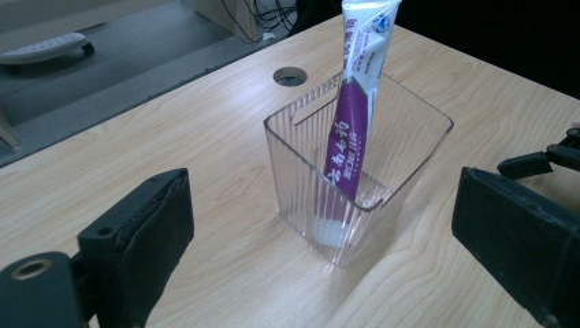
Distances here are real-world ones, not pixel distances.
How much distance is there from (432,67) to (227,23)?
1506mm

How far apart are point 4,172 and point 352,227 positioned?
365 mm

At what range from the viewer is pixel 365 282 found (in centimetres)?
24.4

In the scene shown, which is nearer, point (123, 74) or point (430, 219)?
point (430, 219)

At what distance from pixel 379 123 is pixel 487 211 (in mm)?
190

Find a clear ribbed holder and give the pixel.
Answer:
[382,198]

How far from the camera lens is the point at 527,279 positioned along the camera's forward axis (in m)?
0.07

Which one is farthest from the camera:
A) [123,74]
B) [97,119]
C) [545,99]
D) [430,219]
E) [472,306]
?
[123,74]

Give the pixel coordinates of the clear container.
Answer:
(356, 185)

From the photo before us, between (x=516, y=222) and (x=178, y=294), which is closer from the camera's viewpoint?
(x=516, y=222)

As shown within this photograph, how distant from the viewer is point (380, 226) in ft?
0.82

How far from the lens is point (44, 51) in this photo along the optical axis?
1.39 meters

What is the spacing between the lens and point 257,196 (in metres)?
0.30

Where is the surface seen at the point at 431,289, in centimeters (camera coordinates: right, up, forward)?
(11.5, -10.2, 24.1)

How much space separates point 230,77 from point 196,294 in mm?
294

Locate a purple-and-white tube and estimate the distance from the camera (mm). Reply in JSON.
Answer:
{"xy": [352, 116], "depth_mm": 221}

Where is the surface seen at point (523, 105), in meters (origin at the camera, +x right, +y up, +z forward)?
(0.304, 0.076, 0.384)

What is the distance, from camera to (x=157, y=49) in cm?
158.2

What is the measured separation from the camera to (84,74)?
1.44 metres

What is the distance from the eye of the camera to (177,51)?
1.58 m
